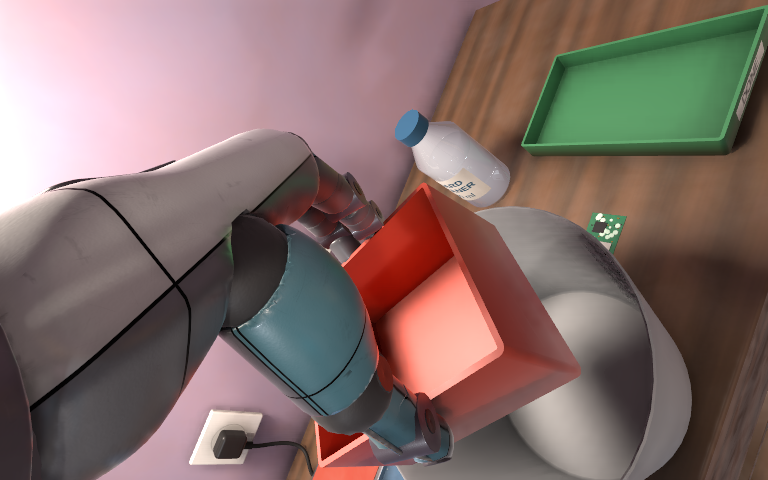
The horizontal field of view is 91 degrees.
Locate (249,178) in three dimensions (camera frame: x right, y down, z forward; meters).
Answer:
(-0.038, -0.017, 0.105)

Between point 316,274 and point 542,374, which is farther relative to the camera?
point 542,374

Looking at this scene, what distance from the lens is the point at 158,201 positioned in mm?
79

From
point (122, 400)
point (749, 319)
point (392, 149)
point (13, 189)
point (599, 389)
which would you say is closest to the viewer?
point (122, 400)

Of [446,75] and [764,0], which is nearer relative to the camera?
[764,0]

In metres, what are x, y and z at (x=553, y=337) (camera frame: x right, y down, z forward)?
(0.085, 0.049, 0.188)

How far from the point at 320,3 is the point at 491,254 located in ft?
1.697

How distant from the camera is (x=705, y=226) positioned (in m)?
0.329

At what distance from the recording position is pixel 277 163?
122mm

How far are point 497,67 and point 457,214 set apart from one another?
1.611ft

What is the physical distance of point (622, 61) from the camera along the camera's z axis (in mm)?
439

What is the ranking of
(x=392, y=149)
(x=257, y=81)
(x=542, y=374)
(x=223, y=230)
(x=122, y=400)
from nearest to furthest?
(x=122, y=400) → (x=223, y=230) → (x=542, y=374) → (x=257, y=81) → (x=392, y=149)

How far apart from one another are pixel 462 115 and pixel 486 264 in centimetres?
49.7

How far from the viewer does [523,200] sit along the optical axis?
1.579ft

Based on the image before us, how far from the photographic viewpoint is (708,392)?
11.50 inches

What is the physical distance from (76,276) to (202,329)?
0.98 inches

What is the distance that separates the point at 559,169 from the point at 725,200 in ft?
0.538

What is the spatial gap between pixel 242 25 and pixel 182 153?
18.9cm

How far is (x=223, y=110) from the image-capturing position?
505 mm

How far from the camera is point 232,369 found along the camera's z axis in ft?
1.886

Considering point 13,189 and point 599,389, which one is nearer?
point 599,389

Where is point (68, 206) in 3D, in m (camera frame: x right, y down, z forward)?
(-0.057, -0.006, 0.067)

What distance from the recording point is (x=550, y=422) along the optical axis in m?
0.367
